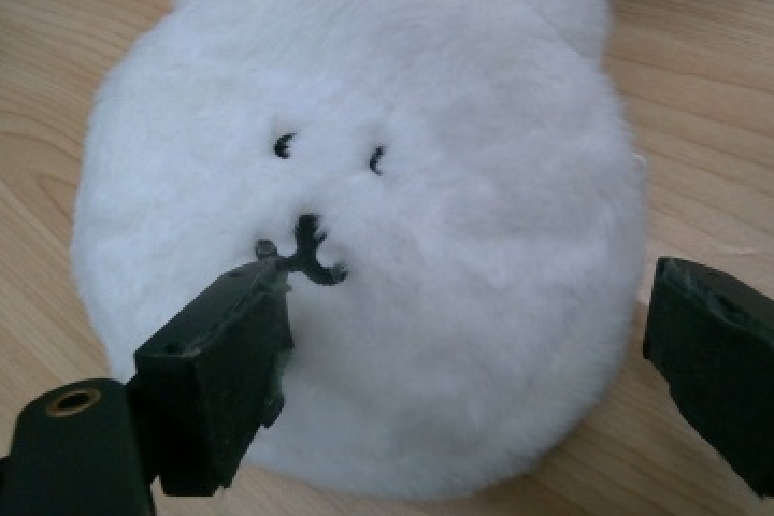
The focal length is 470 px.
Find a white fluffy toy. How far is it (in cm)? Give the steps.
Position in the image: (411, 119)
Endpoints: (74, 249), (641, 249)
Size in the image = 641 - 74 = 567 px
Physical size: about 13.6 cm
Distance = focal length * physical size / size in the image = 470 * 13.6 / 567 = 11.3 cm
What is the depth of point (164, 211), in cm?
11.2
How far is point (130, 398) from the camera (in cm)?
6.3
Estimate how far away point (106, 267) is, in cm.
11.3
